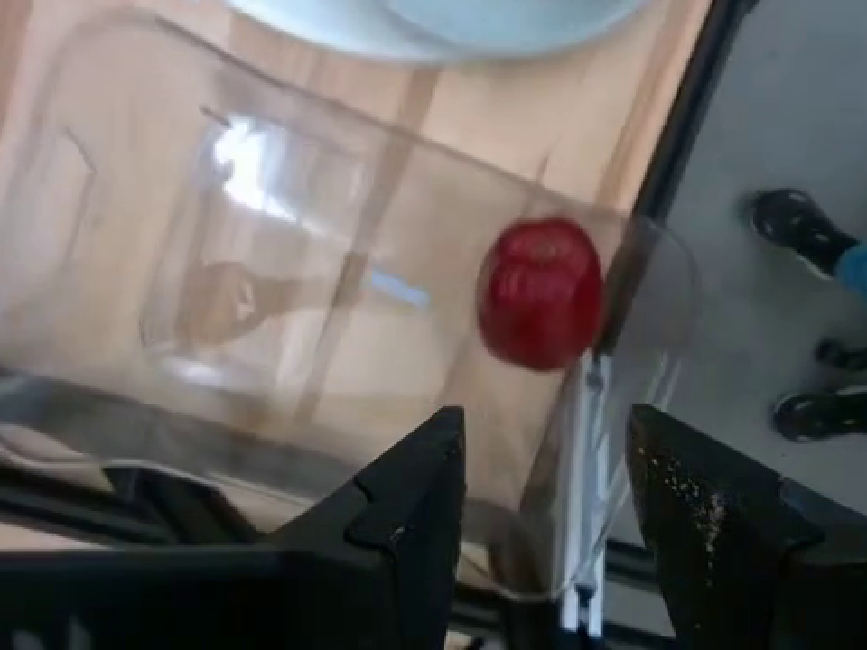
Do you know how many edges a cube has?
A cube has twelve edges.

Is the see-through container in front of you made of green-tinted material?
No, the see-through container is clear and colourless.

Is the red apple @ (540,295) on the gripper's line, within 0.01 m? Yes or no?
No.

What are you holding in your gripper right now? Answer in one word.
Nothing

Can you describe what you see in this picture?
Beyond two dark gripper jaws, a shiny red, rounded object sits in a clear container on a wooden surface, with pale dishware at the top and dark shoes on a grey floor to the right.

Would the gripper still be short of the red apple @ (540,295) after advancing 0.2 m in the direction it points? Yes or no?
No.

